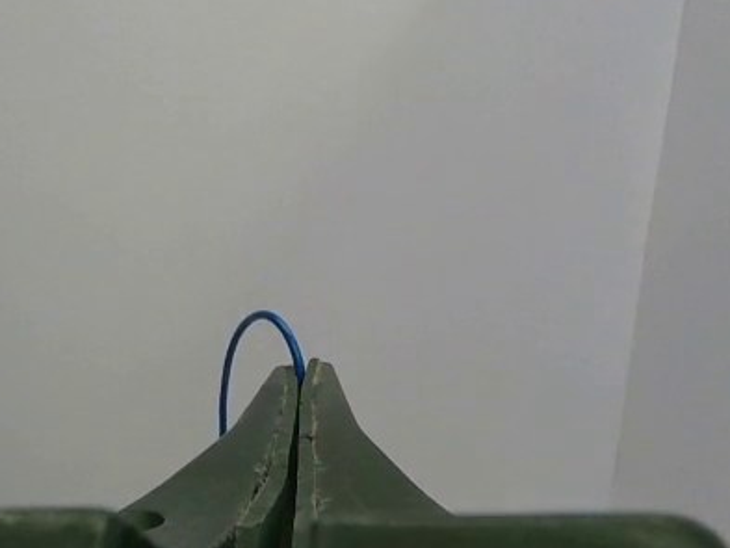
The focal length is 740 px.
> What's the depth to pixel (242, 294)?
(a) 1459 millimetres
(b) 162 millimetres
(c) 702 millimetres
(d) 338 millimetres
c
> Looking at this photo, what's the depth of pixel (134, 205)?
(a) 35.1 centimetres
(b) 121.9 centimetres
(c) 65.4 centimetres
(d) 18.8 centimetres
c
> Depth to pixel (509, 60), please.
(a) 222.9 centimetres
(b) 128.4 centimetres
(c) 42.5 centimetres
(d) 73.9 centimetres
d
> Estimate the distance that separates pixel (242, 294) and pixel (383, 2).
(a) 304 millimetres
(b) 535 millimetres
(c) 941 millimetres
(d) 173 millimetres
a
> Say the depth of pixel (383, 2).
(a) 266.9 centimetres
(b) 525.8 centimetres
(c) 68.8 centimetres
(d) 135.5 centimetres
c
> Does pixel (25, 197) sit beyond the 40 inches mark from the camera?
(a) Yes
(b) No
b
